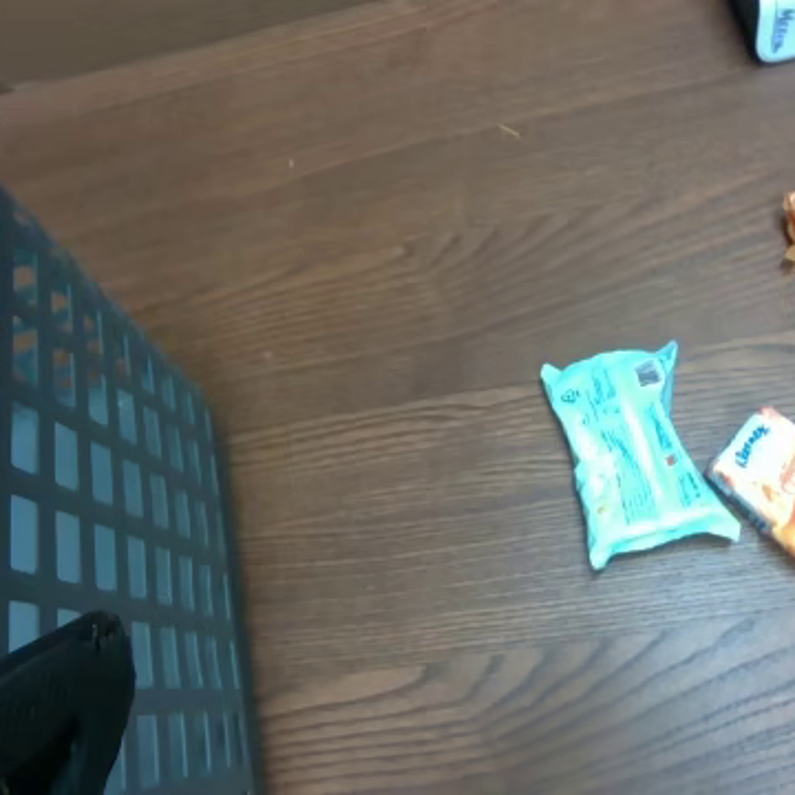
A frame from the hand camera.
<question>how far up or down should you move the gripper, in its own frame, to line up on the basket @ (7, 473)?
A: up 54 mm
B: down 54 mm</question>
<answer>B: down 54 mm</answer>
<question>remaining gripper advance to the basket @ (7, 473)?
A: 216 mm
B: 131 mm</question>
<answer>B: 131 mm</answer>
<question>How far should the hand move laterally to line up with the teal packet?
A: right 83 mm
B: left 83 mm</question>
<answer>A: right 83 mm</answer>
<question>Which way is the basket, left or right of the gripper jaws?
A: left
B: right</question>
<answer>A: left</answer>
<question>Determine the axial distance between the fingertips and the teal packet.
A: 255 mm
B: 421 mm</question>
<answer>A: 255 mm</answer>
